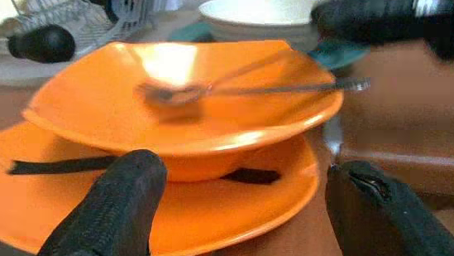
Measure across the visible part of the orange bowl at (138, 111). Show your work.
Actual size ≈ 15.7 cm
Opposite edges: (23, 113), (337, 109)
Size in pixels = sqrt((337 - 23)^2 + (113 - 109)^2) = 314 px
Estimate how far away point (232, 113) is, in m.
0.267
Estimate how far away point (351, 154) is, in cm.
25.3
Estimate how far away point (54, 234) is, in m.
0.066
